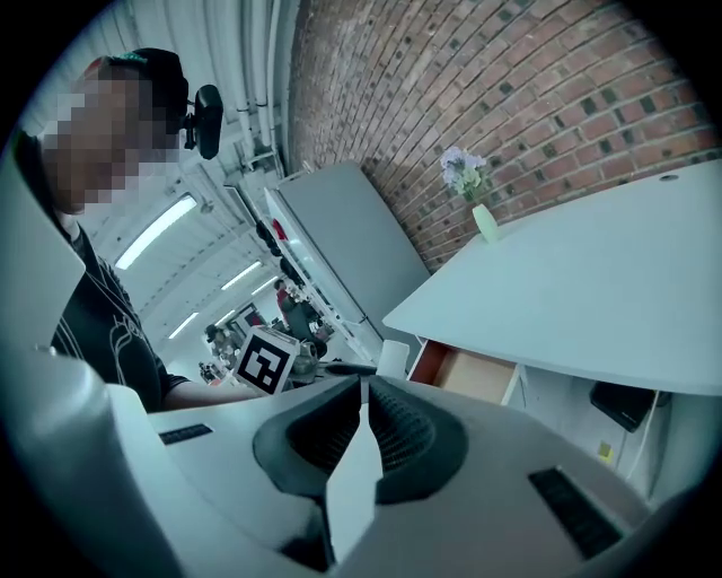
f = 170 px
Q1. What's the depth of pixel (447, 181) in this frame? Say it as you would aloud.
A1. Fifty centimetres

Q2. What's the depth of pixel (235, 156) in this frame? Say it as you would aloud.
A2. One hundred fifty centimetres

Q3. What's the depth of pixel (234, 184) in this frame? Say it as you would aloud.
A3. One hundred sixty-three centimetres

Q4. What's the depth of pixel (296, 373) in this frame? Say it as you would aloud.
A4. Nineteen centimetres

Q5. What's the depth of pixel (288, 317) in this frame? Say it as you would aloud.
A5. Two hundred nine centimetres

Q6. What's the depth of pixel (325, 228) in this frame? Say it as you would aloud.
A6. Eighty-six centimetres

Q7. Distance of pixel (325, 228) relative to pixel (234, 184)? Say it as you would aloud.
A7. One hundred ninety centimetres

